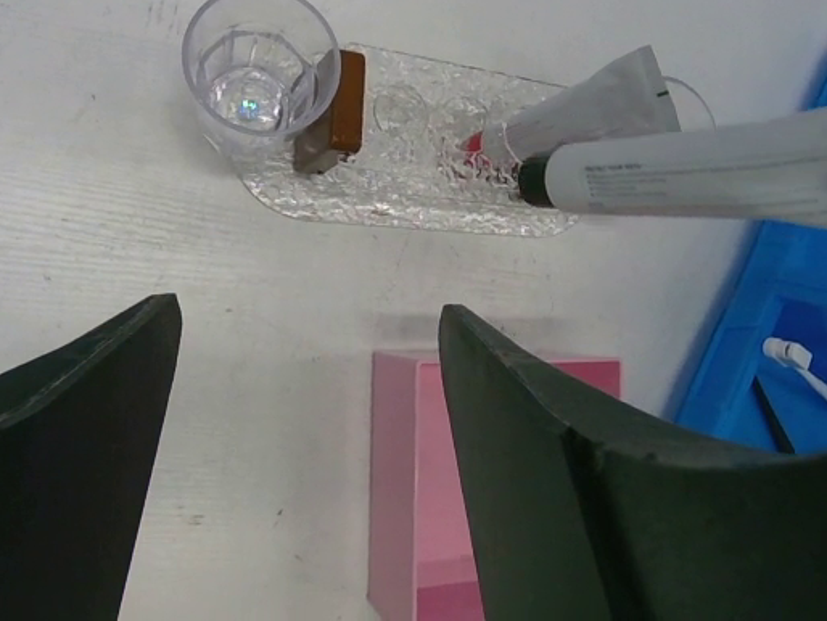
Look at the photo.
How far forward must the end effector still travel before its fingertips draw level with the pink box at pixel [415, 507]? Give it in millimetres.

30

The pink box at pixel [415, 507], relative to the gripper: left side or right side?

right

